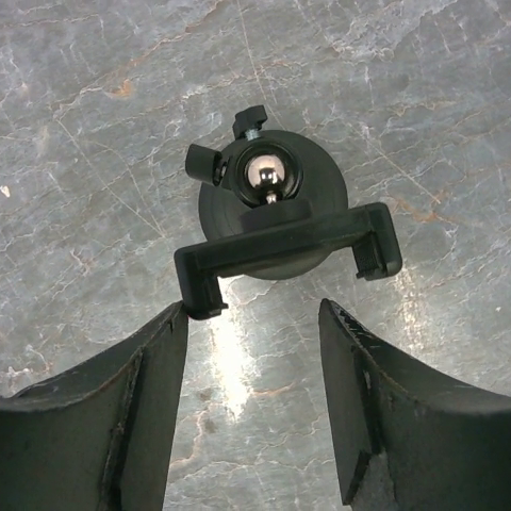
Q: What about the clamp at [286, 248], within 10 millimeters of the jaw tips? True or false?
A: false
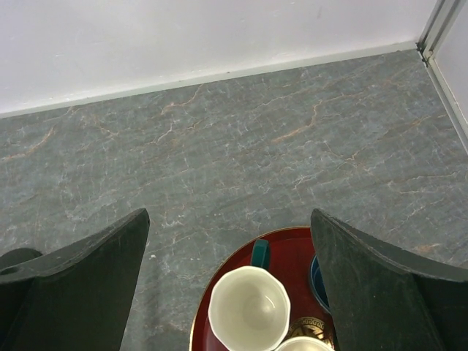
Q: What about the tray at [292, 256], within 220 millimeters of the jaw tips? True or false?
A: false
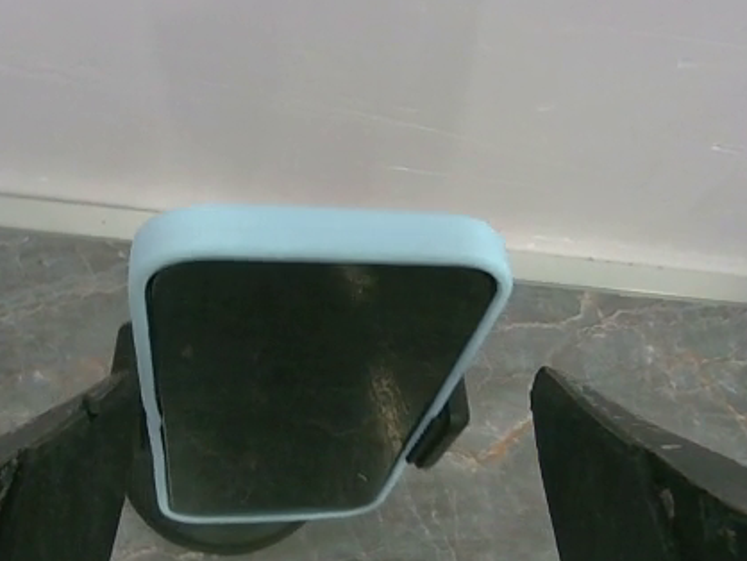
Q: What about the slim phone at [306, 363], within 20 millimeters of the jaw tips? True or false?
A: true
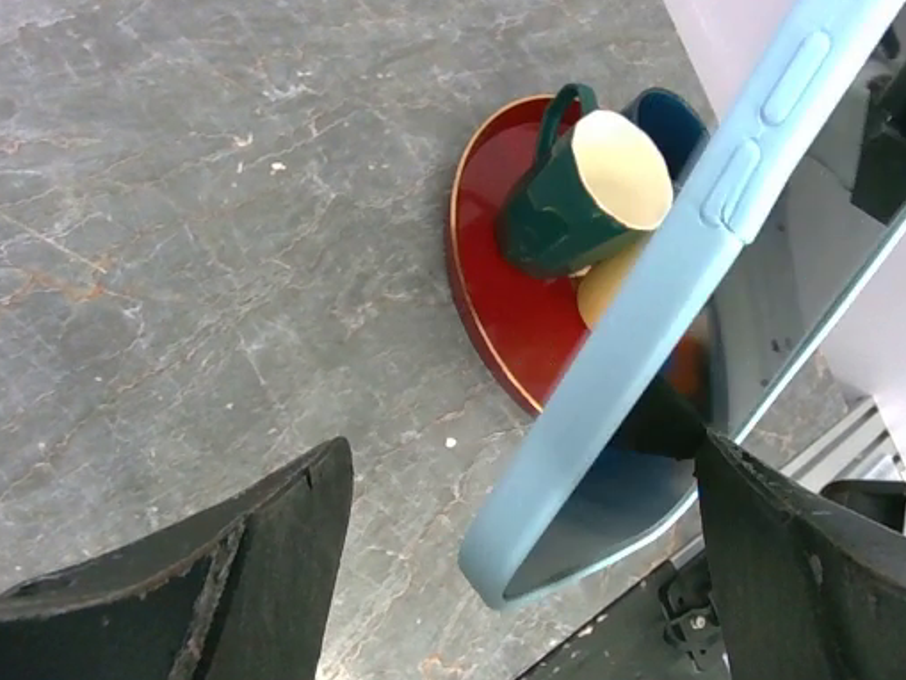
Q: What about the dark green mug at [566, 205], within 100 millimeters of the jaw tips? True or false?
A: false
